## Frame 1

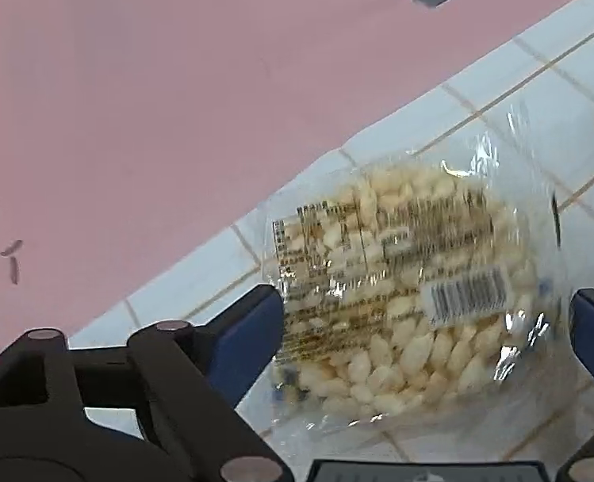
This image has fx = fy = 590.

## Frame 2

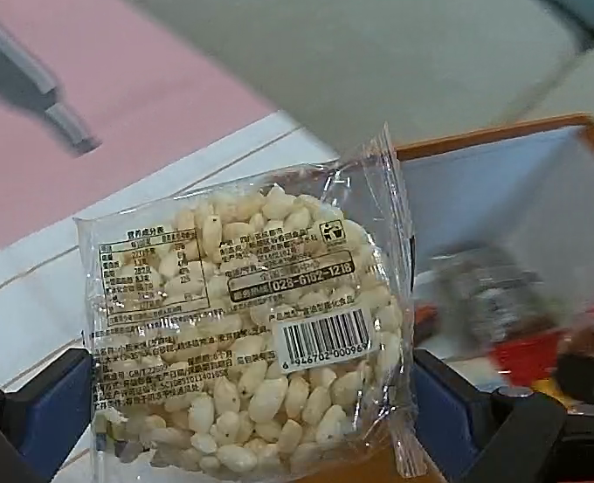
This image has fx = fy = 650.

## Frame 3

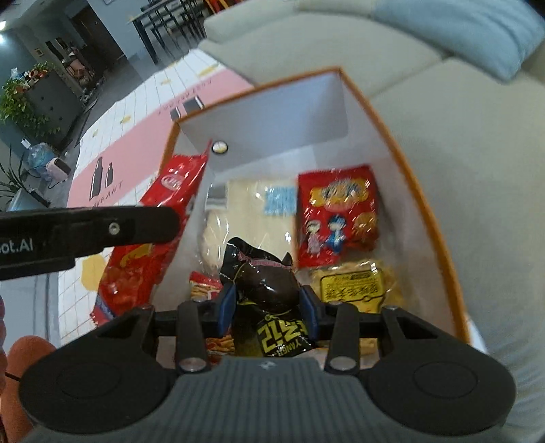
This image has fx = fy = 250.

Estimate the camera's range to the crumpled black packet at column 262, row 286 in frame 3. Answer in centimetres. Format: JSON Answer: {"answer_cm": 13}
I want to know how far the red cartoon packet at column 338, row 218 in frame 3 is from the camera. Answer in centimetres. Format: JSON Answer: {"answer_cm": 25}
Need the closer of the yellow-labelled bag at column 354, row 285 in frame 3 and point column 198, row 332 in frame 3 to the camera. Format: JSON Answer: {"answer": "point column 198, row 332 in frame 3"}
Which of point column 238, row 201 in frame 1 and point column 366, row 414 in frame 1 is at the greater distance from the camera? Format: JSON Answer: {"answer": "point column 238, row 201 in frame 1"}
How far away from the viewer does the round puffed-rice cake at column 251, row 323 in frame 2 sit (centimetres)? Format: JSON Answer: {"answer_cm": 14}
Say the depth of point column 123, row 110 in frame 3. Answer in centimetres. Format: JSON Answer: {"answer_cm": 73}
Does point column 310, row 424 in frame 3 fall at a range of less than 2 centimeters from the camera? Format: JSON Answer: {"answer": false}
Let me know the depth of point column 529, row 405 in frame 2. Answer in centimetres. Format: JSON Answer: {"answer_cm": 10}
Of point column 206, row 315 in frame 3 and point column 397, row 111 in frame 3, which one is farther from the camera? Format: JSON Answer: {"answer": "point column 397, row 111 in frame 3"}
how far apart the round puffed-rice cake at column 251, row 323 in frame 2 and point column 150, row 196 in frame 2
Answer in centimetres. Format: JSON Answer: {"answer_cm": 25}
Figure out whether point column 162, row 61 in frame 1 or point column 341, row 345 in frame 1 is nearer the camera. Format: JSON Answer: {"answer": "point column 341, row 345 in frame 1"}
